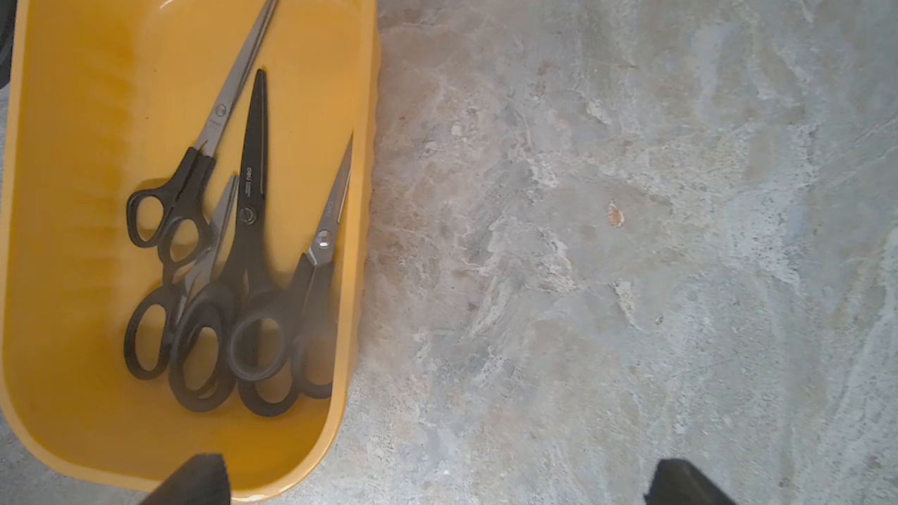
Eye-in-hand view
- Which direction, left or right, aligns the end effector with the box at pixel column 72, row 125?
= left
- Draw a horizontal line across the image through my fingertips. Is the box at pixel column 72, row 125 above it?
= yes
